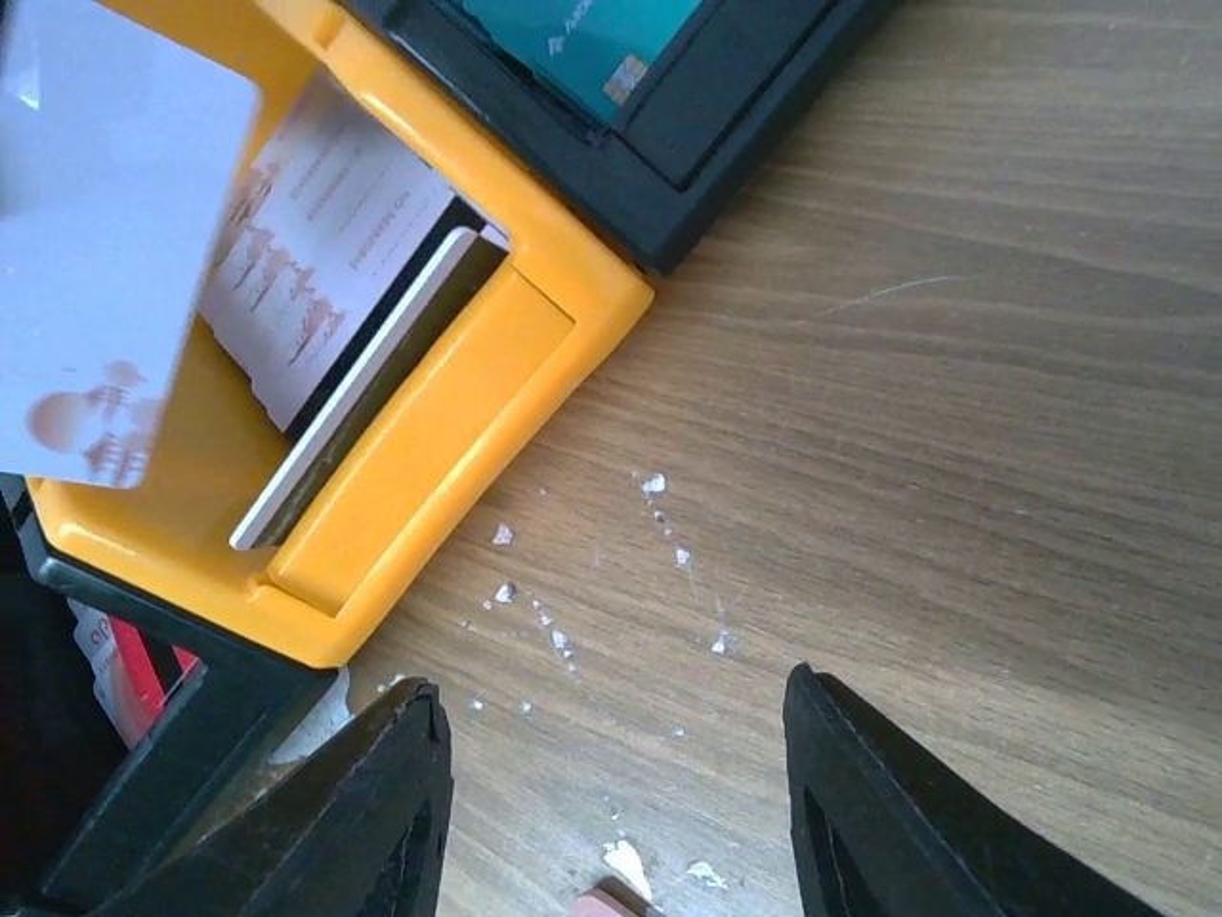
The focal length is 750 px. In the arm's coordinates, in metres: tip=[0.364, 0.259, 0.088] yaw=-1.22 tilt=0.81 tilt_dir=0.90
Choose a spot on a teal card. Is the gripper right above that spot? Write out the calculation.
Teal card: at (592, 48)
Going straight down, the gripper lands at: (782, 678)
Offset right in the picture ≈ -0.032 m
Offset up in the picture ≈ 0.150 m
Picture right, in the arm's axes = (cos(yaw), sin(yaw)) = (cos(-1.22), sin(-1.22)) = (0.344, -0.939)
Picture up, in the arm's axes = (-sin(yaw), cos(yaw)) = (0.939, 0.344)
Move = offset right * picture right + offset up * picture up = -0.032 * (0.344, -0.939) + 0.150 * (0.939, 0.344) = (0.130, 0.082) m
Target = tip + move = (0.364, 0.259) + (0.130, 0.082) = (0.494, 0.341) m
Distance to move = sqrt(0.130^2 + 0.082^2) = 0.154 m
Lined up (within 0.02 m)? 0.154 >= 0.02, so no
